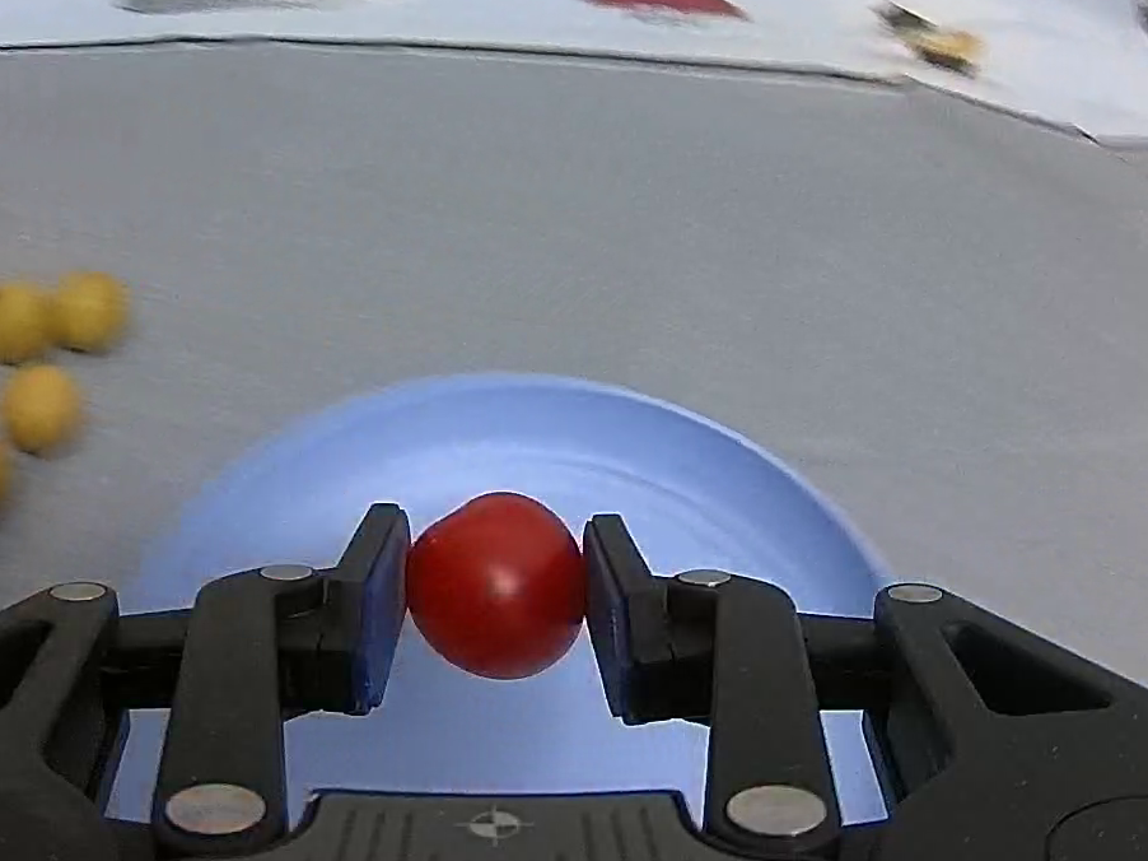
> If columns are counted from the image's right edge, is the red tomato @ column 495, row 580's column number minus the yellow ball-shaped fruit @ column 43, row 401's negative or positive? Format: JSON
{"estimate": "negative"}
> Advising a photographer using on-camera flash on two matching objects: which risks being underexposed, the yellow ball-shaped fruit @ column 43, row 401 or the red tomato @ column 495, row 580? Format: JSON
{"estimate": "the yellow ball-shaped fruit"}
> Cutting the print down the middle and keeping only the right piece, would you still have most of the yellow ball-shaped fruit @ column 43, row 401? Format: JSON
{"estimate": "no"}
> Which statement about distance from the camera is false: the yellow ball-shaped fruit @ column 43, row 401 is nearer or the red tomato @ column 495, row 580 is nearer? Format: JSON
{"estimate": "the yellow ball-shaped fruit is nearer"}
